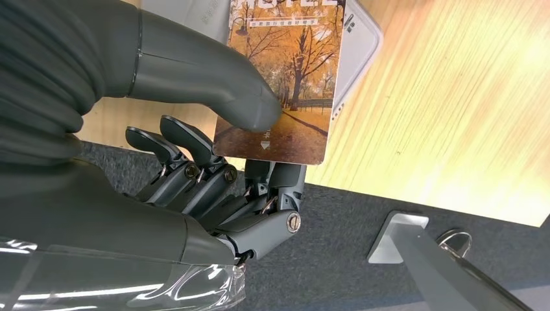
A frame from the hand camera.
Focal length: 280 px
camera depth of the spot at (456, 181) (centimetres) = 33.2
